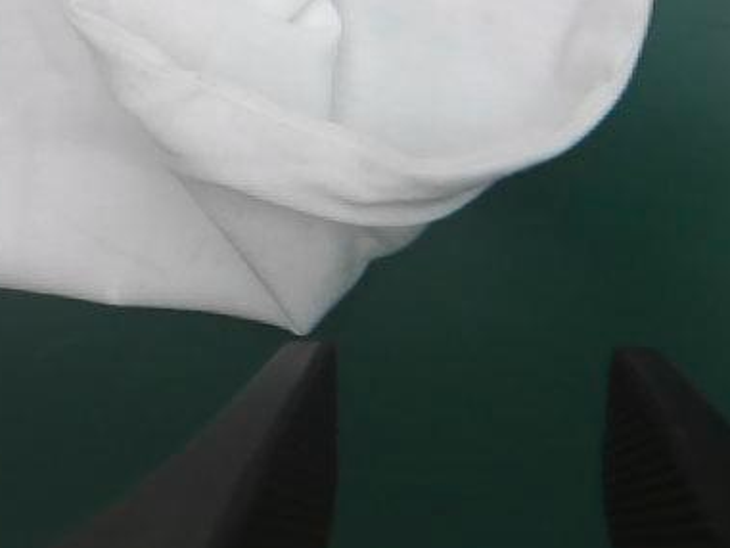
Verify: the surface at (x=658, y=340) has smaller depth from the camera than the surface at (x=311, y=422). Format: JSON
Answer: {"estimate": false}
Verify: the surface at (x=299, y=175) has smaller depth from the camera than the surface at (x=583, y=274). Format: JSON
Answer: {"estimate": true}
Verify: the surface at (x=600, y=89) has smaller depth from the camera than the surface at (x=125, y=313). Format: JSON
Answer: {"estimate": true}
At what distance from the camera does the surface at (x=541, y=200) appear (centimetres)? Format: JSON
Answer: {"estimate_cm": 19.9}
What's the straight distance from the surface at (x=541, y=200) over to the surface at (x=125, y=313) (centimetres)? Format: JSON
Answer: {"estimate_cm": 9.9}
